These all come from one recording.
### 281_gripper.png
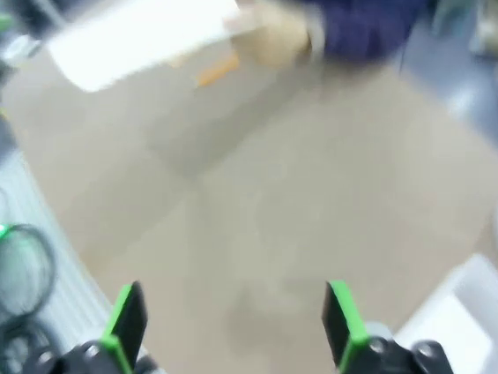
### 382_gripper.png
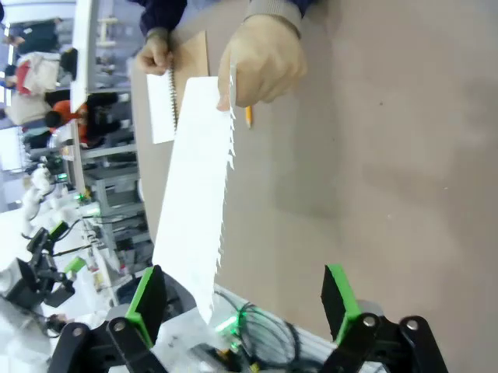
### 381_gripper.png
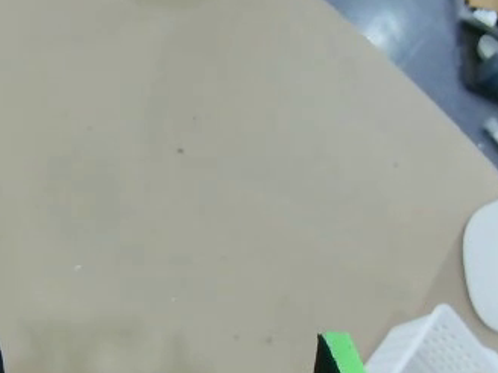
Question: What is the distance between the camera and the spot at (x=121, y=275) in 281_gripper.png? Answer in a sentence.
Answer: The spot at (x=121, y=275) in 281_gripper.png appears at a camera distance of 43.5 cm.

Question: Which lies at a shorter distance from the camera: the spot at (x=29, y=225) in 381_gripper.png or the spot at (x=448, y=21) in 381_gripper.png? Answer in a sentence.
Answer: Comparing the spot at (x=29, y=225) in 381_gripper.png with the spot at (x=448, y=21) in 381_gripper.png, the nearer to the camera is the spot at (x=29, y=225) in 381_gripper.png.

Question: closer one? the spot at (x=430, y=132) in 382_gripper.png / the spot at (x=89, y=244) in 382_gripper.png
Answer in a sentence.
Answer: Between the spot at (x=430, y=132) in 382_gripper.png and the spot at (x=89, y=244) in 382_gripper.png, the one closer to the camera is the spot at (x=430, y=132) in 382_gripper.png.

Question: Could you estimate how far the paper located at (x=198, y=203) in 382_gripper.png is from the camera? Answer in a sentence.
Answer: Looking through the camera, the paper located at (x=198, y=203) in 382_gripper.png is about 25.4 cm away.

